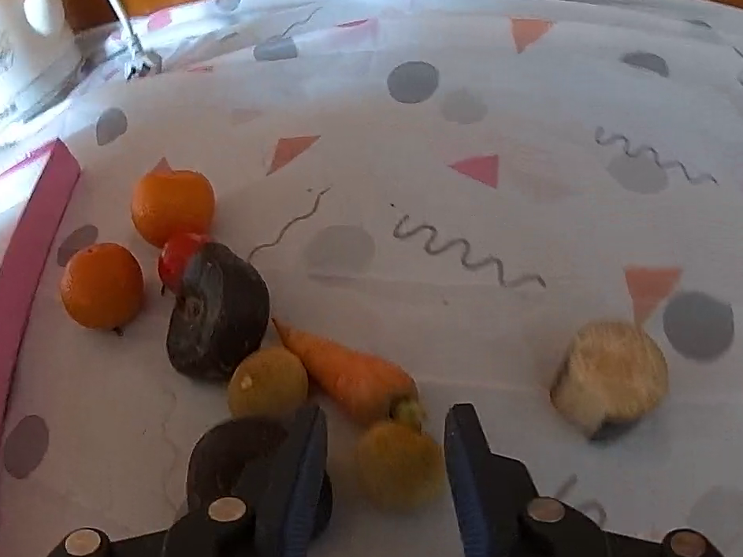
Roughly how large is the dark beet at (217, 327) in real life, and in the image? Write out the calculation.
Actual span ~ 4.5 cm
Edges: (203, 378), (237, 255)
Span in pixels = sqrt((237 - 203)**2 + (378 - 255)**2) = 128 px
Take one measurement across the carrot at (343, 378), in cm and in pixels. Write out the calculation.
Actual span ~ 1.8 cm
Edges: (335, 402), (354, 350)
Span in pixels = sqrt((354 - 335)**2 + (402 - 350)**2) = 55 px
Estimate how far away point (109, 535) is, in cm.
13.6
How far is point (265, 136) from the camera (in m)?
0.27
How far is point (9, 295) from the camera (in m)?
0.19
